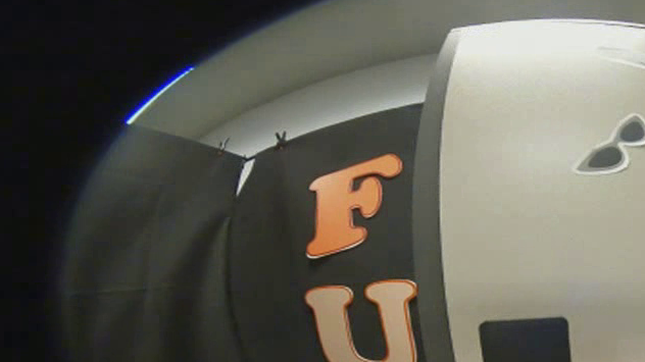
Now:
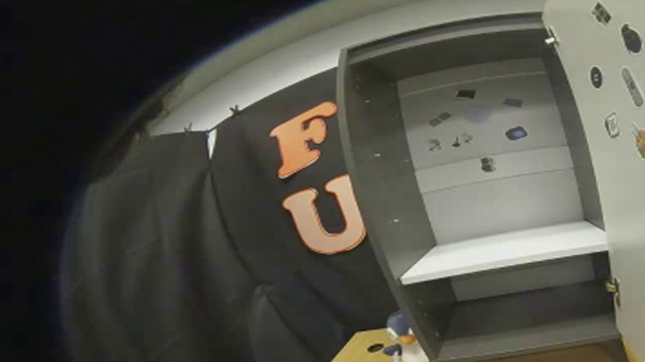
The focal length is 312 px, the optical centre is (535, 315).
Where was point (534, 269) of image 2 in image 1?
out of view
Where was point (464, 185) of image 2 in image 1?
hidden
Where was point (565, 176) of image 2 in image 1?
out of view
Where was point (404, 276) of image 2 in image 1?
out of view
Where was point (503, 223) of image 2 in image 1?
out of view
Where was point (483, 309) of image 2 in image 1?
out of view
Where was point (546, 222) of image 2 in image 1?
out of view
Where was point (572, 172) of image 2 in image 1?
out of view
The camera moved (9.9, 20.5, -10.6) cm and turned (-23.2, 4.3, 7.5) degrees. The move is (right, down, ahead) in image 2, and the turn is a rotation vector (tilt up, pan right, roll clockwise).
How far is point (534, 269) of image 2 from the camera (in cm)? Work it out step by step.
In image 1: out of view, so can't triangulate
Depth by eye ~ 90.4 cm
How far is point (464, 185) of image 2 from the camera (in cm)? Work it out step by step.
In image 1: hidden, so can't triangulate
Depth by eye ~ 75.1 cm
